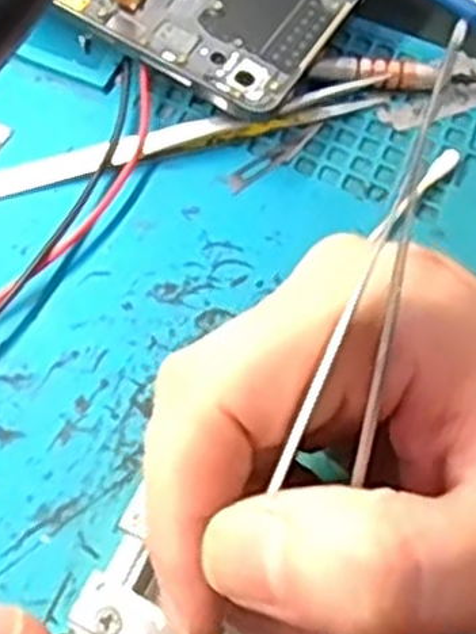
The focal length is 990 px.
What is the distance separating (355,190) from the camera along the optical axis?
1.011ft

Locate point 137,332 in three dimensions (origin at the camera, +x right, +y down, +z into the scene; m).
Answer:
(-0.028, 0.004, 0.279)

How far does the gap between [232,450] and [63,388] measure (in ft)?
0.35

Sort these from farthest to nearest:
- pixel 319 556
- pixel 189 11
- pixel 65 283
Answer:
1. pixel 189 11
2. pixel 65 283
3. pixel 319 556

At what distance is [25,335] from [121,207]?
4.9 cm

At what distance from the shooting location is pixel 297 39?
31.1 cm

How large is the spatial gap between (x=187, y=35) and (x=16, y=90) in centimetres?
5.9

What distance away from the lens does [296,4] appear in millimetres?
319

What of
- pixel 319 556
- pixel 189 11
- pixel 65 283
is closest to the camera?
pixel 319 556

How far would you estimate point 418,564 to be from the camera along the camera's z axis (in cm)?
15.8

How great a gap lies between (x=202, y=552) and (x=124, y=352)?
0.362 ft

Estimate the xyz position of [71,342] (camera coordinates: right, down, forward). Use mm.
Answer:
(-47, 7, 275)

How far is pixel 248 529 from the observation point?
0.17 m

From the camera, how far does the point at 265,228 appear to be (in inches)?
11.78

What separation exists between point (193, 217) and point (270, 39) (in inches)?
2.58

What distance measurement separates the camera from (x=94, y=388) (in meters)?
0.27

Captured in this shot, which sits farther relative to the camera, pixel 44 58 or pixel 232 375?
pixel 44 58

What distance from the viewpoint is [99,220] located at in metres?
0.29

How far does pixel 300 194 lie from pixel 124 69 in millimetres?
69

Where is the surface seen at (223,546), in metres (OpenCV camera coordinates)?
(-0.003, 0.038, 0.171)

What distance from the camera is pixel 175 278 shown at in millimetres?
288

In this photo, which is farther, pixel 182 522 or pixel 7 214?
pixel 7 214
